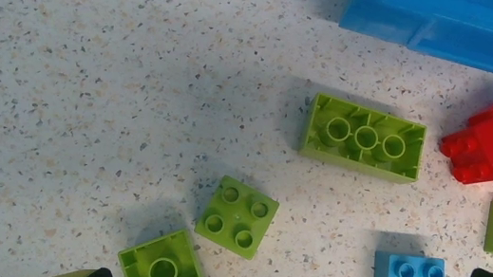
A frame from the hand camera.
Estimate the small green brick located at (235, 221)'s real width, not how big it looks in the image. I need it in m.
0.031 m
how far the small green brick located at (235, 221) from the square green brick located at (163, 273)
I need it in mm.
41 mm
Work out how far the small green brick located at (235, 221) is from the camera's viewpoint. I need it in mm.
180 mm
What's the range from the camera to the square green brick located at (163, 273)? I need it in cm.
17.3 cm
